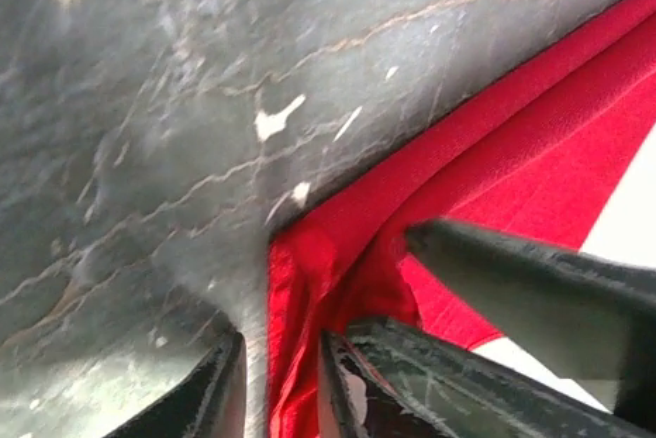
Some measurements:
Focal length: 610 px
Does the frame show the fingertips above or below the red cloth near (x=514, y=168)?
below
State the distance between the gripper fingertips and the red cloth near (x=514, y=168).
7.7 centimeters
